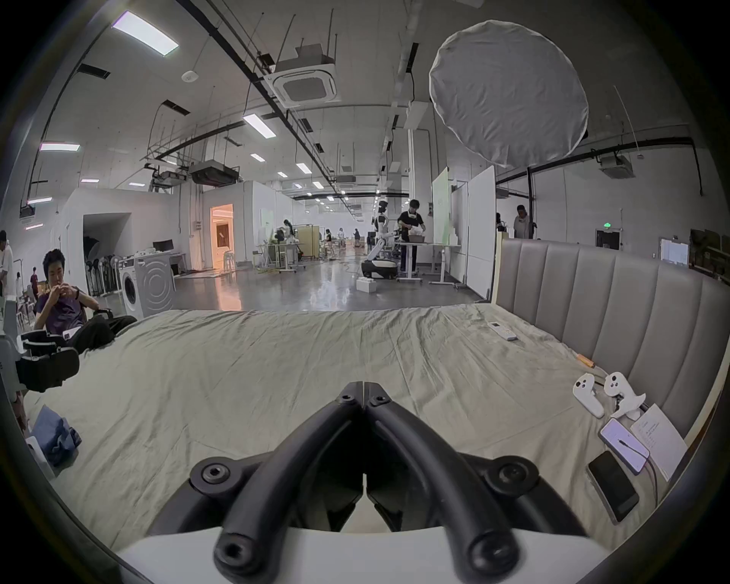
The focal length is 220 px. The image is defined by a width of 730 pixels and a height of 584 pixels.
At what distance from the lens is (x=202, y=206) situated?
19.081ft

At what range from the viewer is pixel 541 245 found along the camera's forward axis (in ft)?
2.207

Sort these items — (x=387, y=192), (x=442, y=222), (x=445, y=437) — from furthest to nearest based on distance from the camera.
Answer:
(x=387, y=192) > (x=442, y=222) > (x=445, y=437)

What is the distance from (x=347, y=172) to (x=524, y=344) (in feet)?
27.222

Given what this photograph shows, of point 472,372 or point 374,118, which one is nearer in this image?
point 472,372

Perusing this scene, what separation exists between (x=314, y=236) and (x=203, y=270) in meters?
4.025

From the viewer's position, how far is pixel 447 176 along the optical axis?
10.968 feet

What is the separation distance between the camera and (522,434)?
27.7cm

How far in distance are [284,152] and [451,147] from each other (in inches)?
214.68

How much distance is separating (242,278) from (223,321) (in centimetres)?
476.0

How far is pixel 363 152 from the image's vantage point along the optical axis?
669.8 cm

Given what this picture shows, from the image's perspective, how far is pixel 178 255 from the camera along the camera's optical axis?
16.806 ft

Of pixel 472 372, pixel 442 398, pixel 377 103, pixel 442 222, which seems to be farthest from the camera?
pixel 377 103

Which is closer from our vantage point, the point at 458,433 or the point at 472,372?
the point at 458,433

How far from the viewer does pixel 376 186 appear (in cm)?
727.8

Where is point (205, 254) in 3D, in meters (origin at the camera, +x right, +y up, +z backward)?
(-5.580, 1.323, -6.155)

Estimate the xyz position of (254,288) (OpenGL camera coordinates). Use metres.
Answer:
(-2.198, 0.086, -3.929)

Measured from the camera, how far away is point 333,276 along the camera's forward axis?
469.7 cm

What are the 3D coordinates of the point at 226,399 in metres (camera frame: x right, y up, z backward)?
(-0.321, -0.246, -0.392)

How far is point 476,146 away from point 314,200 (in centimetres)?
698.0

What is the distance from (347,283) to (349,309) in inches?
59.86

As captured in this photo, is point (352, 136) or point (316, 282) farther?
point (352, 136)

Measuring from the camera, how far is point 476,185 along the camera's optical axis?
2.638 m
